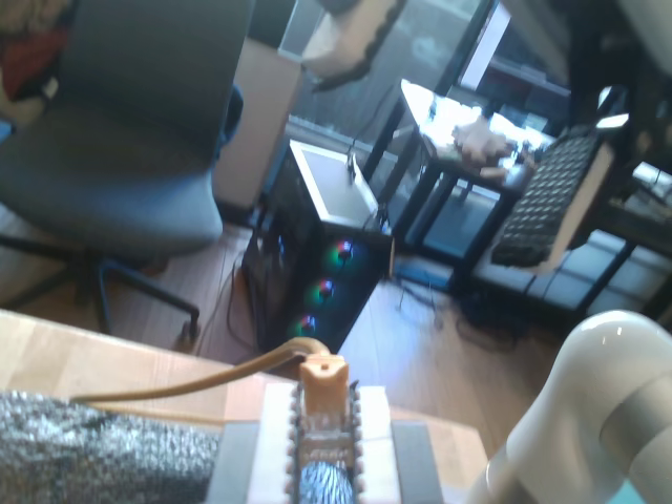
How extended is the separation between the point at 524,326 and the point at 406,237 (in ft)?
2.255

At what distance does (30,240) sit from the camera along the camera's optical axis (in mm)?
1687

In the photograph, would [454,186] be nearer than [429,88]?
Yes

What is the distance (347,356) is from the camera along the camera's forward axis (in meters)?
2.193

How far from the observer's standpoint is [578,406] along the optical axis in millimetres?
521

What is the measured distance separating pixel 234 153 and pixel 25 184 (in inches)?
40.97

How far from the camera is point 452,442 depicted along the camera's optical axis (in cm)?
79.5

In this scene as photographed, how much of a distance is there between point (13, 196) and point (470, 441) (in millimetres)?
987

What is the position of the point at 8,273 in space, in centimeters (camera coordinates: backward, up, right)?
(-171.3, -4.4, -87.1)

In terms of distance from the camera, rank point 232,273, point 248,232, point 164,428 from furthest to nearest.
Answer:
point 248,232 → point 232,273 → point 164,428

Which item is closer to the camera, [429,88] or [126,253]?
[126,253]

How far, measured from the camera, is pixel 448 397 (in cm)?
224.8

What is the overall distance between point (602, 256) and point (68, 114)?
2.172 metres

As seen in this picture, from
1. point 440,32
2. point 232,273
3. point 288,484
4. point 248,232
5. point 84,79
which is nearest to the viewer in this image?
point 288,484

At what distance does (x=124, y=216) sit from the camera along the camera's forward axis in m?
1.341

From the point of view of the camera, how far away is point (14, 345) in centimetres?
65.7

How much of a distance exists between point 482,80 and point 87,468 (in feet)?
5.779

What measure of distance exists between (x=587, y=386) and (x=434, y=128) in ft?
4.597

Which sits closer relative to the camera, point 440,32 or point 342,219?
point 342,219

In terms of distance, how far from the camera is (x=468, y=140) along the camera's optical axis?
1.817 meters

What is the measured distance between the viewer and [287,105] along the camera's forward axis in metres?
2.194

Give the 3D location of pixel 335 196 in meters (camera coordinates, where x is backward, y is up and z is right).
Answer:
(-1.796, 0.169, -0.005)

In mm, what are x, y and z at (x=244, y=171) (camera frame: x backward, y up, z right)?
(-2317, 308, -337)
